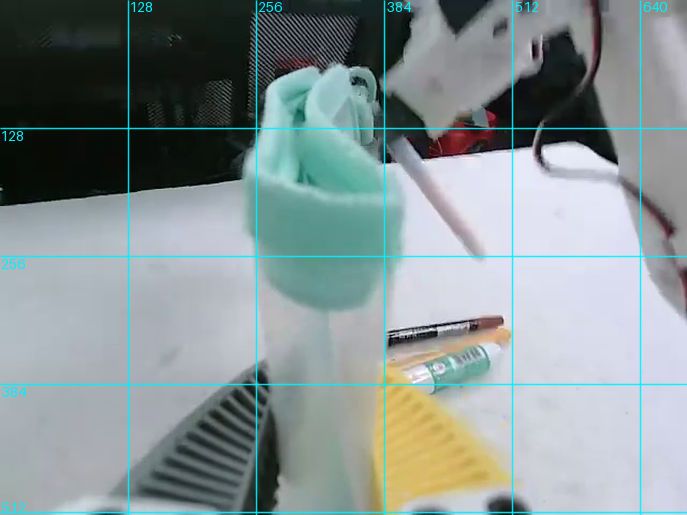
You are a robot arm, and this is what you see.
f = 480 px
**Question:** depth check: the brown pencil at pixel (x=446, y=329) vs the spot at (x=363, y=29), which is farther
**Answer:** The spot at (x=363, y=29).

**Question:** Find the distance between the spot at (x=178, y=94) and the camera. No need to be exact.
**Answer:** 23 inches.

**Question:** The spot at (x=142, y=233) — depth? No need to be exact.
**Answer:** 17 inches.

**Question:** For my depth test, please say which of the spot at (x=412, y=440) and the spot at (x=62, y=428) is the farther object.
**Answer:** The spot at (x=62, y=428).

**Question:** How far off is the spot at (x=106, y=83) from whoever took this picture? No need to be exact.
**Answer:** 21 inches.

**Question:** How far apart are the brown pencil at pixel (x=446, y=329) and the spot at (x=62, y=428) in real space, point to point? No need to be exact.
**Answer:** 10 inches.

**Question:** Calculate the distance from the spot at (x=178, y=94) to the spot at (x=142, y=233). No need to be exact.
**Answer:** 9 inches.

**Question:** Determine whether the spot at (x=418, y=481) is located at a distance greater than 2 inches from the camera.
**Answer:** Yes.

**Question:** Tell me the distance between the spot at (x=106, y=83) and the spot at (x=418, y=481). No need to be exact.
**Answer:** 23 inches.

